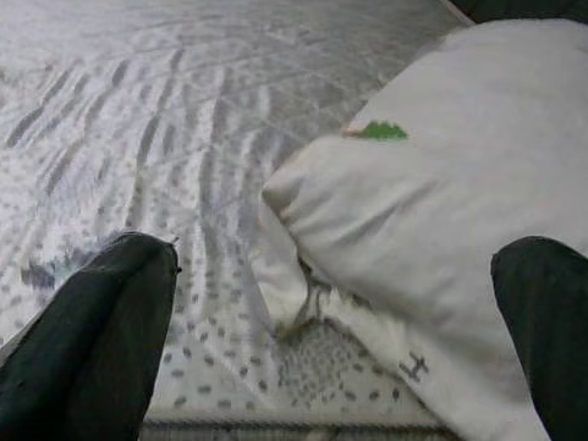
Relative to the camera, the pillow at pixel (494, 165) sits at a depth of 0.335 meters.
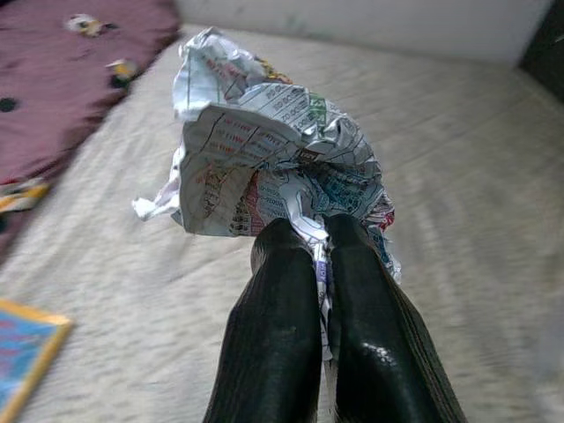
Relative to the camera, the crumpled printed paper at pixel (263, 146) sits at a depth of 0.093 meters.
